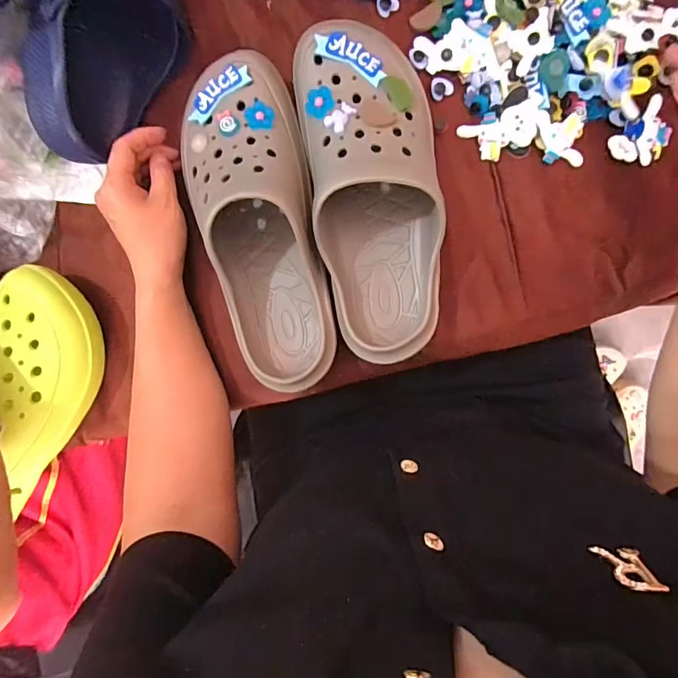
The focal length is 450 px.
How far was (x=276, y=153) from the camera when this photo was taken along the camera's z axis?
375mm

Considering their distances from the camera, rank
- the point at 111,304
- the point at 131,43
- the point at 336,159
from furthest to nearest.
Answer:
the point at 111,304 > the point at 131,43 > the point at 336,159

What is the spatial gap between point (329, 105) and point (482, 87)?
14.9 cm

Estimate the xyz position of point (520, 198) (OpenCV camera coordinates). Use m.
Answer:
(0.169, -0.130, 0.422)

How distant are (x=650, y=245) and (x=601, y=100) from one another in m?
0.137

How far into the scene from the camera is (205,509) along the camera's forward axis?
1.279 ft

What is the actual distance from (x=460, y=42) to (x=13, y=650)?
0.766m

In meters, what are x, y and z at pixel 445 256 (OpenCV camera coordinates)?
(0.101, -0.079, 0.430)

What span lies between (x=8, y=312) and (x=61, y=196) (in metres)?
0.125

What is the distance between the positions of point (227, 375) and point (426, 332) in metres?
0.200

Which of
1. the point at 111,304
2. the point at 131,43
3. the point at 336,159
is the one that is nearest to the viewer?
the point at 336,159

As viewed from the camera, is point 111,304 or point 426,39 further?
point 111,304

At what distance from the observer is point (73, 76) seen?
1.199 ft

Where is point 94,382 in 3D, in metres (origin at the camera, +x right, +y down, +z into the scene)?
(-0.232, 0.041, 0.432)

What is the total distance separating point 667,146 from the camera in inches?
16.19

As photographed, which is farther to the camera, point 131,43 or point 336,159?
point 131,43

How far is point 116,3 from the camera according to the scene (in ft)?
1.229

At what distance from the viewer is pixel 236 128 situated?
1.252 ft

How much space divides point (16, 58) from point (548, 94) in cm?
45.2

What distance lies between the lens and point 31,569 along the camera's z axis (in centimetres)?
51.3

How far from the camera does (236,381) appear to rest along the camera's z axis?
0.449 metres

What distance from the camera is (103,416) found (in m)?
0.453
